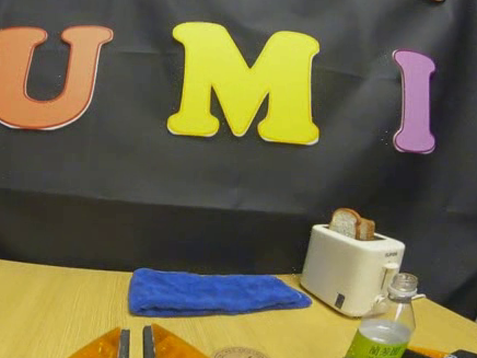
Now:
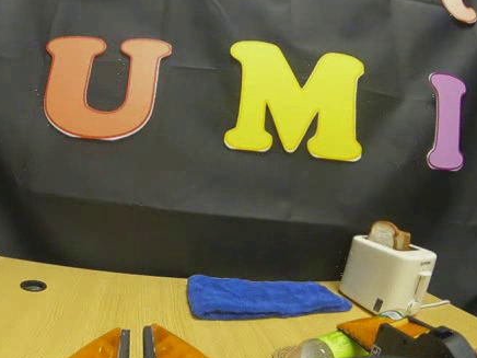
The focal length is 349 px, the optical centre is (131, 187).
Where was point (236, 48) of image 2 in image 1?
[179, 30]
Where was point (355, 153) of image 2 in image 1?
[311, 136]
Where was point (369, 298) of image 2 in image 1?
[330, 293]
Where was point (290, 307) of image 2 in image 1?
[238, 303]
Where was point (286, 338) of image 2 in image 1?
[230, 337]
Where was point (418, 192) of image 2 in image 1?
[385, 176]
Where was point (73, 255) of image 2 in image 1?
[17, 249]
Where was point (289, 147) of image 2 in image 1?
[238, 131]
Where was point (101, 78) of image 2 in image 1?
[41, 67]
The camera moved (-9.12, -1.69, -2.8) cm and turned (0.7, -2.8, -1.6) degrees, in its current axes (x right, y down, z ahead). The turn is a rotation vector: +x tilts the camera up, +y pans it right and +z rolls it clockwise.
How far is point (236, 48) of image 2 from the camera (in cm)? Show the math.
In image 1: (179, 30)
Lens distortion: too large to triangulate
Depth by eye: about 73.8 cm
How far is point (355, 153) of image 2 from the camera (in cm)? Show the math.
In image 1: (311, 136)
Lens distortion: too large to triangulate
Depth by eye: about 69.6 cm
